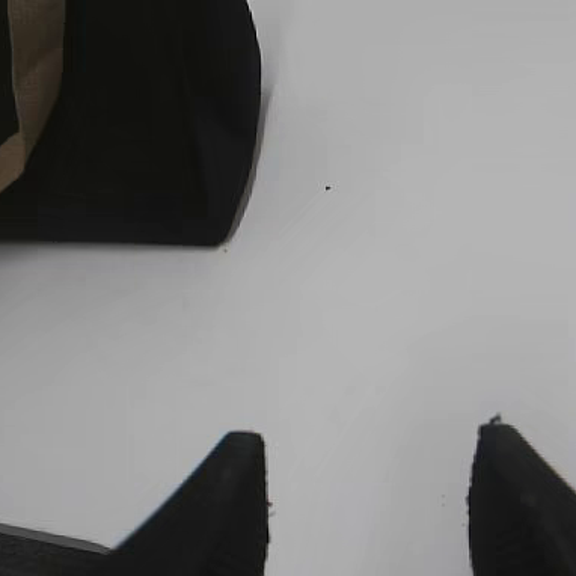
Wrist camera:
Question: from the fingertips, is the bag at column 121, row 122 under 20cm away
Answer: No.

